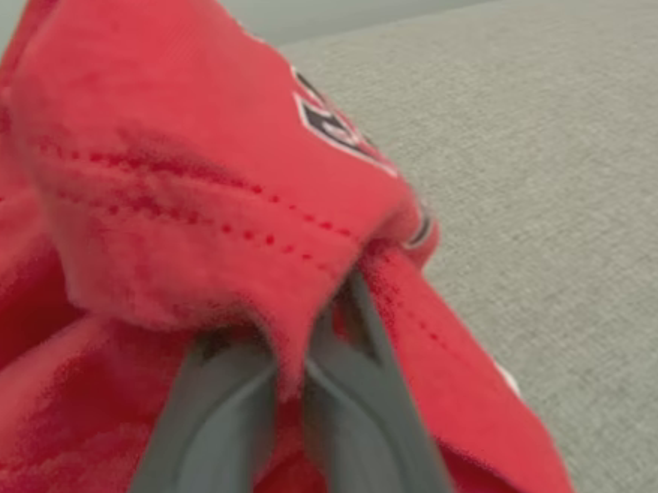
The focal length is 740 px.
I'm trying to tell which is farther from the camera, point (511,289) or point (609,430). point (511,289)
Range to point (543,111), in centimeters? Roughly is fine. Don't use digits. thirty-five centimetres
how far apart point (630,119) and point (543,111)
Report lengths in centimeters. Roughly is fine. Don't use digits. four centimetres
